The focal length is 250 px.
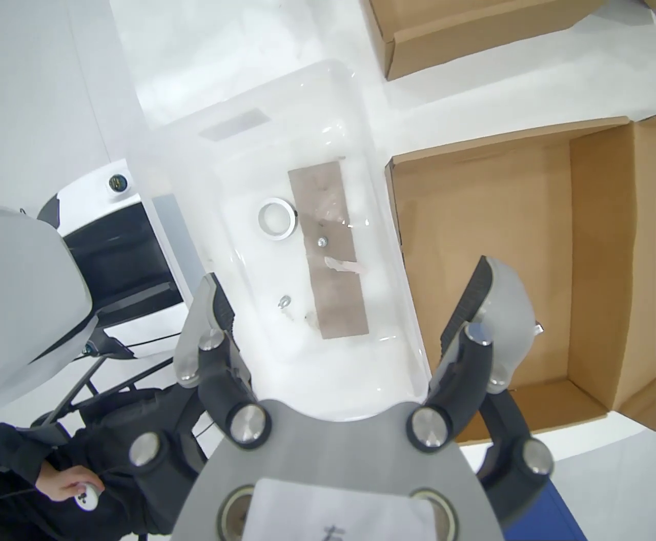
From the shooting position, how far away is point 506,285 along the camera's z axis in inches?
3.46

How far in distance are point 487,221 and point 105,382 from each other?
65.55 inches

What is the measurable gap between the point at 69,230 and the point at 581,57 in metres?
1.161

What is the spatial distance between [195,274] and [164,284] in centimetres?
63.7

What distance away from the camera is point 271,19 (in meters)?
0.248

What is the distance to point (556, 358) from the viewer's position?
12.27 inches

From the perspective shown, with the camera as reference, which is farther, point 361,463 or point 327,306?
point 327,306

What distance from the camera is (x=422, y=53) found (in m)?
0.216

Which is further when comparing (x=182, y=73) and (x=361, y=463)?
(x=182, y=73)

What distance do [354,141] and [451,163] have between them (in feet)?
0.349

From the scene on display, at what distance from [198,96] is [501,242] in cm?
38.5

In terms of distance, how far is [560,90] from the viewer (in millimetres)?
247

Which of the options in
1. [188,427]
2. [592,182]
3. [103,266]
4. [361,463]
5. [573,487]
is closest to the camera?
[361,463]

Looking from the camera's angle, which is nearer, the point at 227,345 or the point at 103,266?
the point at 227,345

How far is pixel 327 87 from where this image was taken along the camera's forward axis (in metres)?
0.187

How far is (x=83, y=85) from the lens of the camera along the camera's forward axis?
92.2 cm

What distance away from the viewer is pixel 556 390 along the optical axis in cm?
30.4

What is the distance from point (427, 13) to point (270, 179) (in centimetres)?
23.2

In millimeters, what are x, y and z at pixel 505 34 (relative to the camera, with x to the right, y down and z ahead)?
(160, -210, 217)

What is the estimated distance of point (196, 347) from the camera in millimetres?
86

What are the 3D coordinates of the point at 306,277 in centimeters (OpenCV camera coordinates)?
(-3.4, 2.6, 31.1)

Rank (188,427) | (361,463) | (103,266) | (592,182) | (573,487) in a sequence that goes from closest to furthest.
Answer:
(361,463)
(188,427)
(592,182)
(103,266)
(573,487)

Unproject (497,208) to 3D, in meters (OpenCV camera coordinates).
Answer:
(0.181, -0.055, 0.272)
